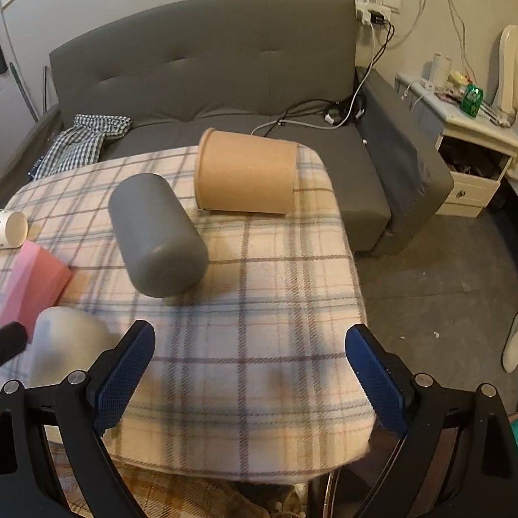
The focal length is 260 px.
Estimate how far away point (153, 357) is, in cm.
19.5
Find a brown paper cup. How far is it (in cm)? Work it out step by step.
Pixel: (242, 173)
Endpoints: (195, 168), (295, 175)
Size in pixels = sqrt((295 - 195)^2 + (175 - 168)^2) = 100 px
Actual size: about 8.8 cm
Depth = focal length * actual size / size in pixels = 260 * 8.8 / 100 = 22.9 cm
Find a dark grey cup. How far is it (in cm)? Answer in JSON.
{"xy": [165, 255], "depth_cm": 18.2}
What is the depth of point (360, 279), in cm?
77.1
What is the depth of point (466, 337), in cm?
61.5
